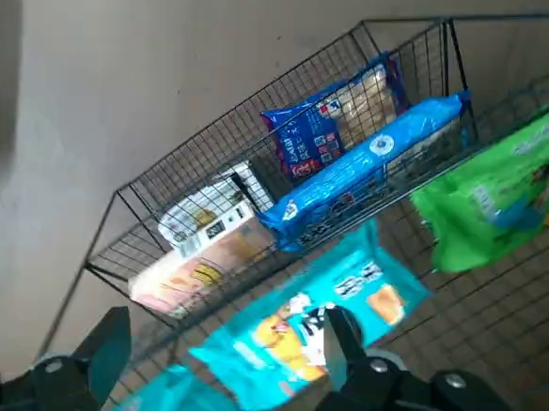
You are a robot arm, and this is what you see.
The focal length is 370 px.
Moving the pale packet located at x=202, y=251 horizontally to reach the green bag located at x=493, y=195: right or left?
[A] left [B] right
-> [B]
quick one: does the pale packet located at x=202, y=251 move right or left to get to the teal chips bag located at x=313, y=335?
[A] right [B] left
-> [A]
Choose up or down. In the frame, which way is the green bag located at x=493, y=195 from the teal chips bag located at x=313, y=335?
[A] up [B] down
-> [A]
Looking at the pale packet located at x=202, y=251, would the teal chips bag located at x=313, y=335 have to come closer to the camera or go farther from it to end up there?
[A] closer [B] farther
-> [B]
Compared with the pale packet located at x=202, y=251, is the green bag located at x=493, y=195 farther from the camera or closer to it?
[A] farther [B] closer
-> [B]
